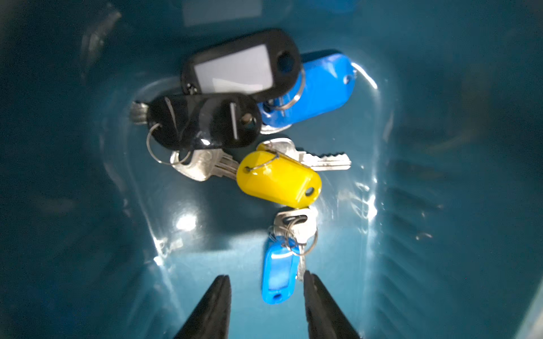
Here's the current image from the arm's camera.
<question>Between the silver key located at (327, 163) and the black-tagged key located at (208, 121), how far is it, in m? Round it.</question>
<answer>My estimate is 0.06 meters.</answer>
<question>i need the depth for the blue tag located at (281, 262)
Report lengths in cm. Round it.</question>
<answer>Its depth is about 11 centimeters.</answer>
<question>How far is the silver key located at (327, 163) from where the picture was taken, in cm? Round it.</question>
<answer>The camera is 10 centimeters from the silver key located at (327, 163).</answer>
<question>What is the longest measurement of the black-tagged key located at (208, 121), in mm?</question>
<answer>Around 47 millimeters long.</answer>
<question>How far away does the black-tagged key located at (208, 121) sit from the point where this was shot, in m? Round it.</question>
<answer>0.08 meters, roughly.</answer>
